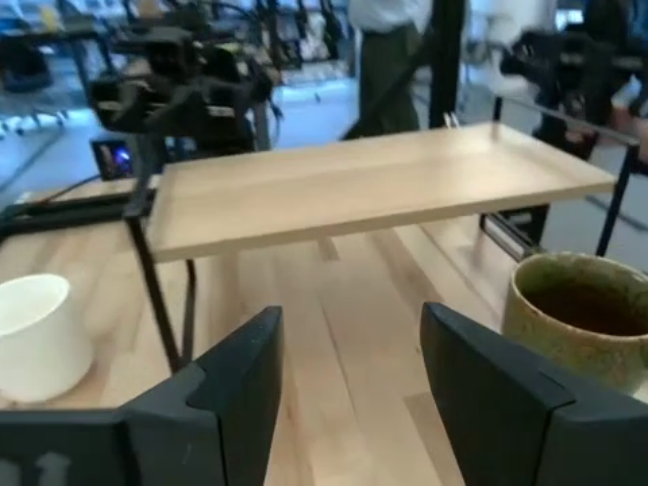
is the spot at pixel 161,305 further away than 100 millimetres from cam Yep.
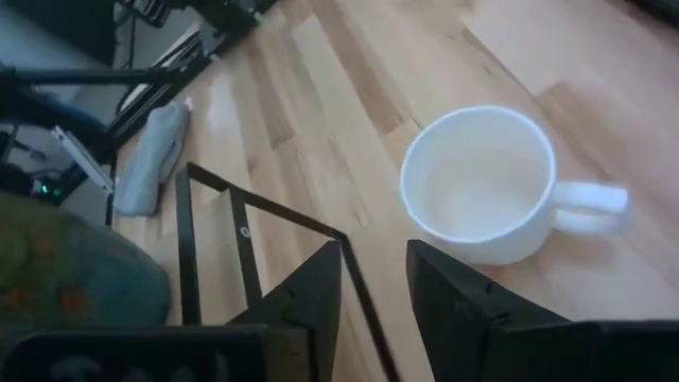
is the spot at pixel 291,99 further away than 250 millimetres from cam Yep.
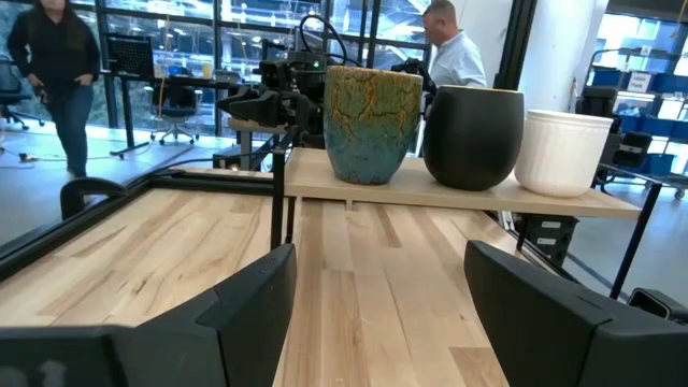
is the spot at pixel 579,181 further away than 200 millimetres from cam Yep.
